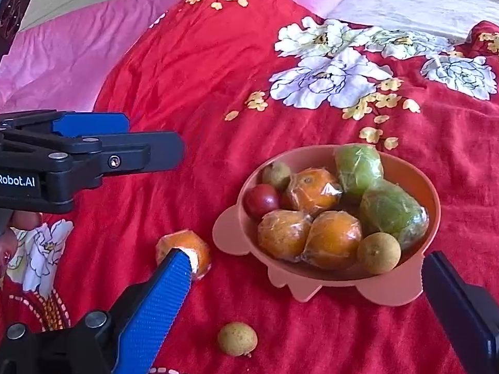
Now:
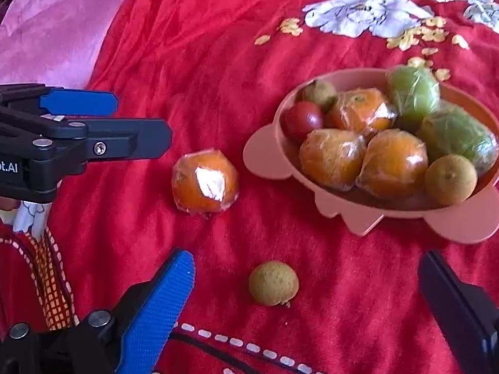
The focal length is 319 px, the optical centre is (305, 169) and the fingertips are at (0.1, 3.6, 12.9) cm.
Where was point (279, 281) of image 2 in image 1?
[239, 338]
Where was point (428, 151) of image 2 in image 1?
[362, 228]
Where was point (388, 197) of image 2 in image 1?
[329, 268]
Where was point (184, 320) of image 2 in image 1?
[170, 367]
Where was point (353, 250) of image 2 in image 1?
[300, 312]
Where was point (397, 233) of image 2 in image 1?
[336, 297]
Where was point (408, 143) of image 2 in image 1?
[343, 223]
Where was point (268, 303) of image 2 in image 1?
[233, 354]
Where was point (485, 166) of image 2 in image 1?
[414, 236]
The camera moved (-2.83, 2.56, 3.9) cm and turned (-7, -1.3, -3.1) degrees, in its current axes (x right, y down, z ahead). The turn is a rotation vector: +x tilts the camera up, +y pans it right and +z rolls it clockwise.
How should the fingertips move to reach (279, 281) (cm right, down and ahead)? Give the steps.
Same point in image 1: (239, 338)
Lens distortion: too large to triangulate
Depth by eye ≈ 14.6 cm
Right of the camera ≈ -1.3 cm
Down from the camera ≈ 5.4 cm
Offset = (right, down, depth) − fingertips = (-1.3, 5.4, 14.6) − (0.1, 3.6, 12.9) = (-1.4, 1.8, 1.7) cm
If I closed now, would that point be between the fingertips? no
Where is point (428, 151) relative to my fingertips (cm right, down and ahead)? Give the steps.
Same point in image 1: (362, 228)
Lens distortion: small
Without the rotation = (362, 228) rotated by (7, 1.3, 3.1) degrees = (366, 192)
Disparity in x = 366 − 428 = -62 px
Pixels from centre = 366 − 305 = 61 px
Depth = (focal length × move right − pixels from centre × move ahead) / disparity = (319 × (-2.83) − 61 × 3.9) / (-62) = (-902.77 − 237.9) / (-62) = -1140.67 / (-62) = 18.4 cm
Right of the camera ≈ 7.5 cm
Down from the camera ≈ -1.1 cm
Offset = (right, down, depth) − fingertips = (7.5, -1.1, 18.4) − (0.1, 3.6, 12.9) = (7.4, -4.7, 5.5) cm
If I closed now, would that point be between the fingertips? no
